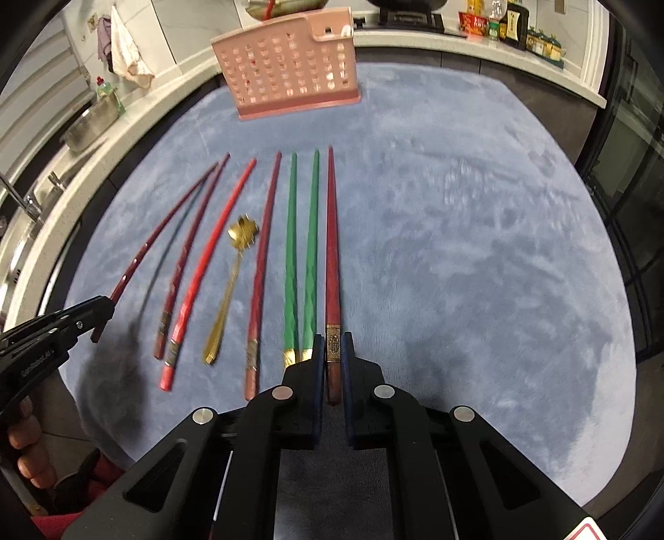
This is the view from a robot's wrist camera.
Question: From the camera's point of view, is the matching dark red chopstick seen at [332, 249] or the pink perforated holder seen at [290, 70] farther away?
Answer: pink perforated holder

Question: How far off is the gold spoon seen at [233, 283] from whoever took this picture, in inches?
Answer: 7.3

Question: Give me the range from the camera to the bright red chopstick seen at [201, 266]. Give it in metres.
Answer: 0.193

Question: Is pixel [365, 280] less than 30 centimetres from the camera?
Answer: yes

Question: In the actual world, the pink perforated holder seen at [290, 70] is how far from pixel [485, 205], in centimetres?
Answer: 28.5

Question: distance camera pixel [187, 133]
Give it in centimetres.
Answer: 34.7

